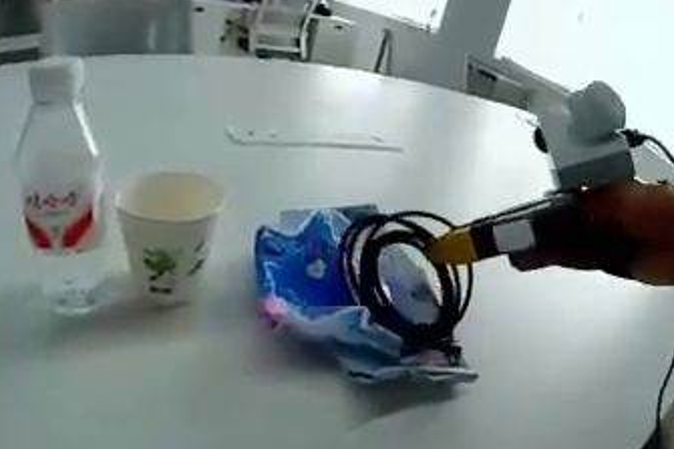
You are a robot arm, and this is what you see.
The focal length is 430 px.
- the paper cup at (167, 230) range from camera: 25.6 cm
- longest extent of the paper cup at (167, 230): 9.2 cm
